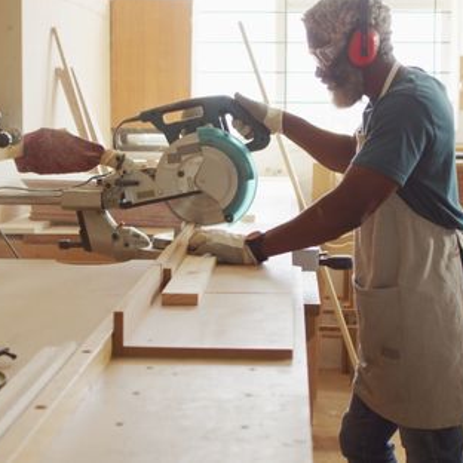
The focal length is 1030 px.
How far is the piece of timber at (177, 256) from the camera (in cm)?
253.0
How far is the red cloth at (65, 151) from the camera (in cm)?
291.8
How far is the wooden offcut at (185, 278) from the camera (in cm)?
224.6
